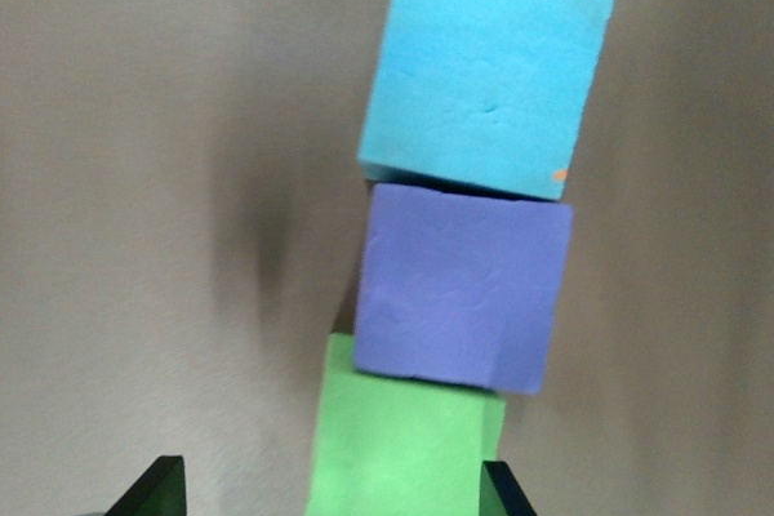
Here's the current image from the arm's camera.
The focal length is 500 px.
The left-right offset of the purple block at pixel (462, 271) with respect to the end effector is 0.04 m right.
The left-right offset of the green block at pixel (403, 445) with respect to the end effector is 0.02 m right.
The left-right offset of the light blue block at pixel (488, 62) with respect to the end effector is 0.05 m right.
